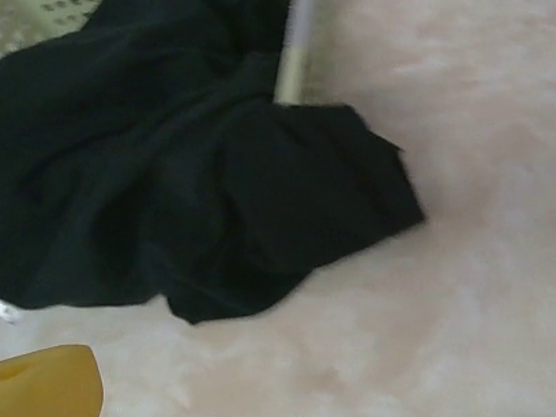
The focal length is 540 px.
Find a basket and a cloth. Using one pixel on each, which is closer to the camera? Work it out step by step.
Basket: at (37, 7), depth ≈ 47.1 cm
Cloth: at (121, 164), depth ≈ 27.3 cm
Compare the depths: 27.3 < 47.1
Answer: cloth
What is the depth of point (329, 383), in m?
0.285
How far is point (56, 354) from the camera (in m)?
0.083
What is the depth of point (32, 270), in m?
0.299
